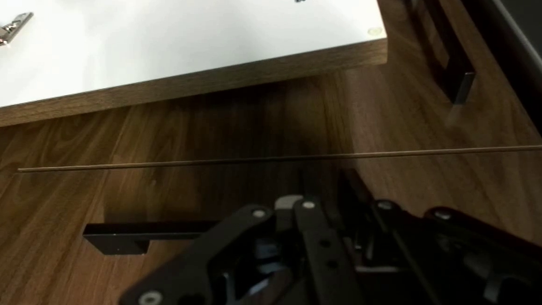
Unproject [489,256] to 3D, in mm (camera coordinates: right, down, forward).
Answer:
(66, 31, 104)

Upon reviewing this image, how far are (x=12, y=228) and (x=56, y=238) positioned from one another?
0.047m

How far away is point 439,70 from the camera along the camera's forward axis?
33.5 centimetres

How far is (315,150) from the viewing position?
0.292 meters

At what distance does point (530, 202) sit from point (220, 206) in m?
0.220

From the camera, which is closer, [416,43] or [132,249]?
[132,249]

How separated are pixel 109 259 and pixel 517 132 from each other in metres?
0.331

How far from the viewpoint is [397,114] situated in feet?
1.006

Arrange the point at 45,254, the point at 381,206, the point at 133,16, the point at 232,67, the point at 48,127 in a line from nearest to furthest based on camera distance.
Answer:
the point at 381,206 < the point at 232,67 < the point at 45,254 < the point at 133,16 < the point at 48,127

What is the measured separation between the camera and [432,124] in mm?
294

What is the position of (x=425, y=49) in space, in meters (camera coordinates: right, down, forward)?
(0.158, -0.105, 0.356)

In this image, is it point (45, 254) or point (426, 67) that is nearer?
point (45, 254)

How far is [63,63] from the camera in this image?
0.283m

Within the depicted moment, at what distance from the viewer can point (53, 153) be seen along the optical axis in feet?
1.095

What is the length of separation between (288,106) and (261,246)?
0.227m

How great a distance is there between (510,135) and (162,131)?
0.302 meters

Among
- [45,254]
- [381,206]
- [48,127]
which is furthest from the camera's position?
[48,127]

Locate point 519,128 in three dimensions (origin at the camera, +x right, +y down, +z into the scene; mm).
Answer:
(200, -20, 281)

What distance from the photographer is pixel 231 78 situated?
229mm

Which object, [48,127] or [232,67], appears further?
[48,127]

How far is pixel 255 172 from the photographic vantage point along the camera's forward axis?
286 mm

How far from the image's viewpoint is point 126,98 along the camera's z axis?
246 millimetres

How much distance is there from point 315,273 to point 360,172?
199 millimetres
